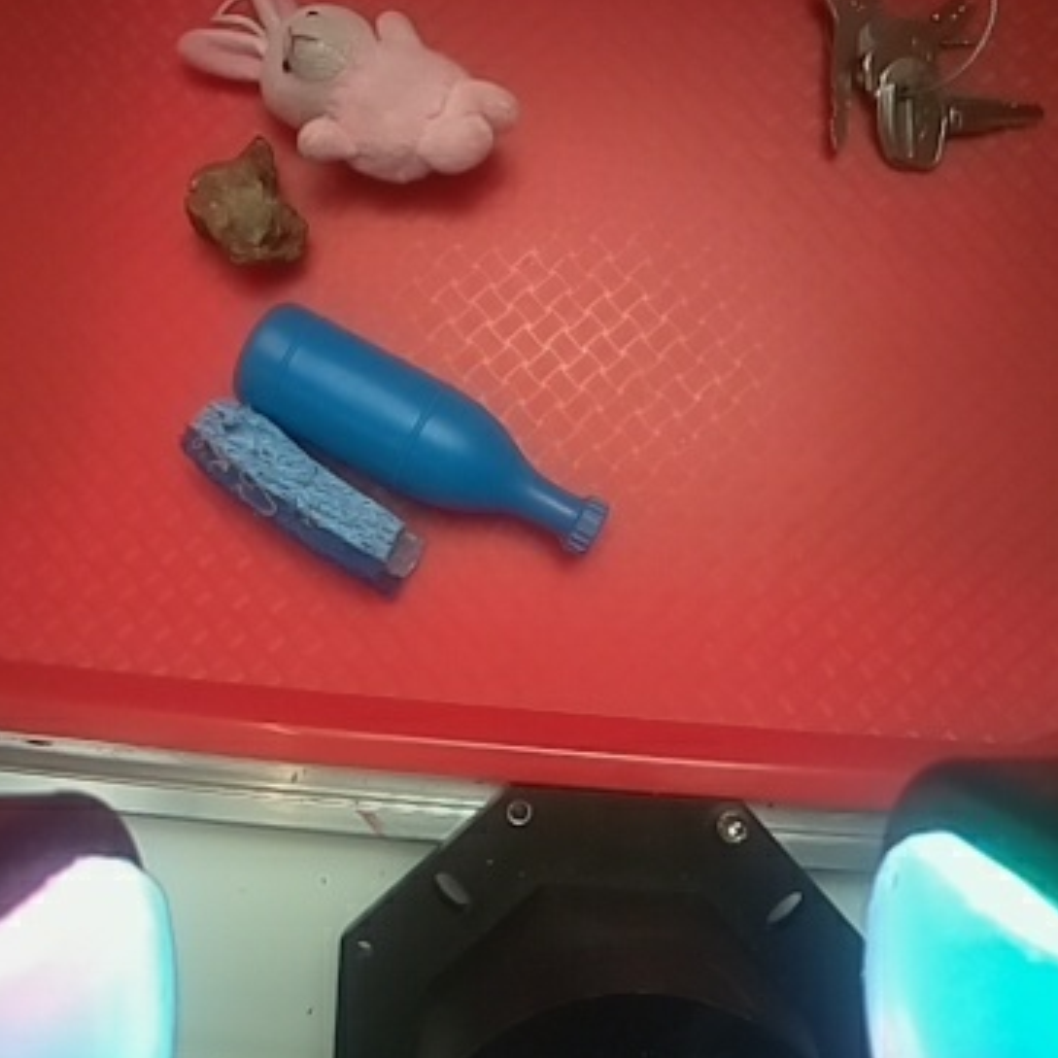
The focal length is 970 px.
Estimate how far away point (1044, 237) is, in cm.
29.1
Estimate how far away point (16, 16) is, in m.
0.306
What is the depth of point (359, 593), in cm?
28.2
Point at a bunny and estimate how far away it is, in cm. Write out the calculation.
Location: (354, 83)
Endpoints: (298, 150), (397, 12)
Size in the image = sqrt((397 - 298)^2 + (150 - 12)^2) = 170 px
Physical size ≈ 5.0 cm
Depth = focal length * physical size / size in the image = 970 * 5.0 / 170 = 28.5 cm
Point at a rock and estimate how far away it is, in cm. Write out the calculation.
Location: (246, 202)
Endpoints: (221, 162), (267, 266)
Size in the image = sqrt((267 - 221)^2 + (266 - 162)^2) = 114 px
Physical size ≈ 3.2 cm
Depth = focal length * physical size / size in the image = 970 * 3.2 / 114 = 27.2 cm
